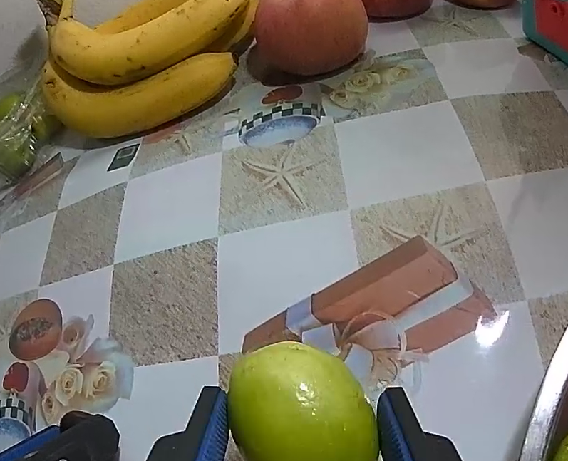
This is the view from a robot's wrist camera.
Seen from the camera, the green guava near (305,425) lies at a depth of 9.9 cm.
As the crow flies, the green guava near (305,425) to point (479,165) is 15.7 cm.
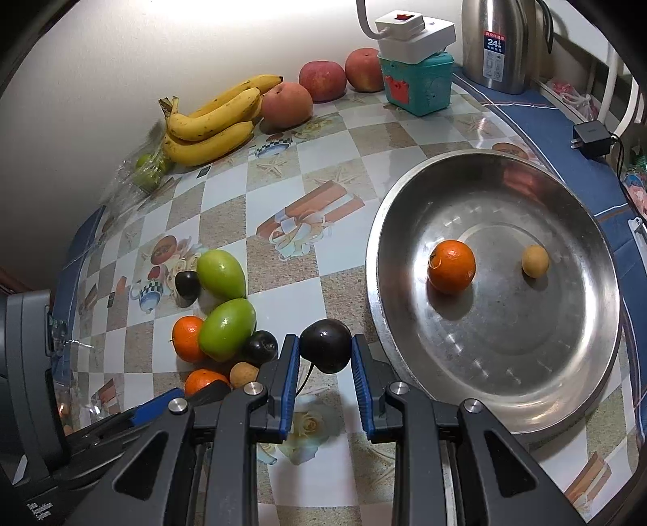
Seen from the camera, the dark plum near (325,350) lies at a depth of 11.9 cm.
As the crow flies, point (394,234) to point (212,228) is 20.1 cm.
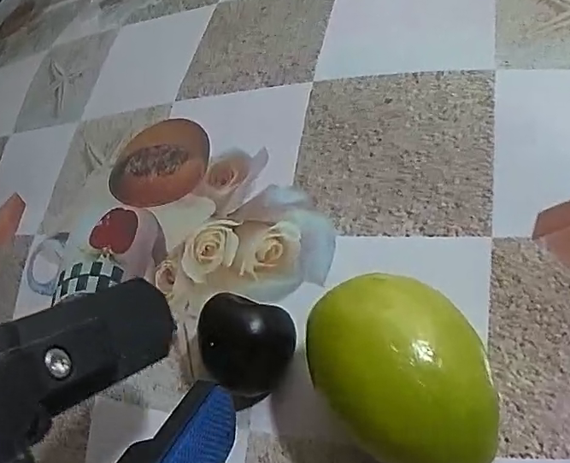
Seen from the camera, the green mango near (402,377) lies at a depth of 10.3 cm.
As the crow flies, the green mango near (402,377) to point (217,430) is 4.2 cm.
